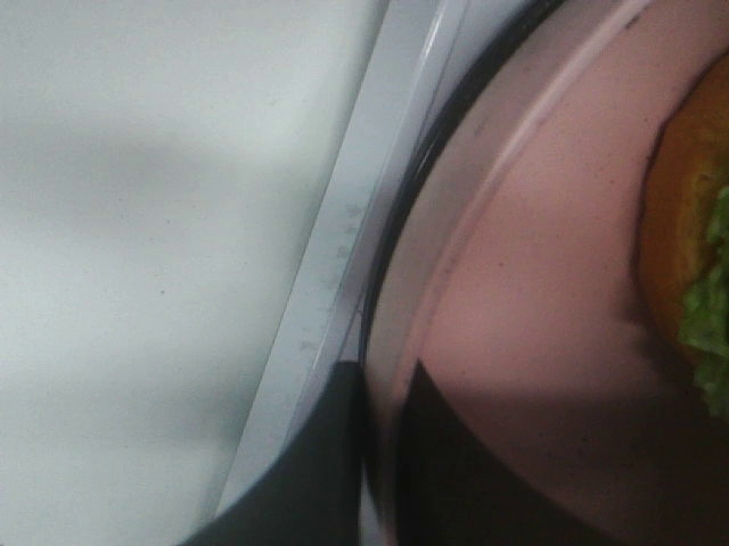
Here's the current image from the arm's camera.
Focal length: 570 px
### Calculate the distance from the spot at [22, 158] to the spot at [80, 236].
1. 0.03 meters
2. 0.05 meters
3. 0.09 meters
1. 0.03 meters

### Under 0.2 meters from the camera, the spot at [22, 158]?
1. Yes
2. No
1. Yes

### how far is it the spot at [66, 524] to the spot at [400, 469]
1. 0.18 meters
2. 0.28 meters
1. 0.18 meters

### how far is the spot at [463, 52] from the spot at [252, 502] in real life
1. 0.13 meters
2. 0.06 meters
1. 0.13 meters

### In this picture, how far from the camera is the spot at [50, 17]?
1. 0.25 meters
2. 0.16 meters
2. 0.16 meters

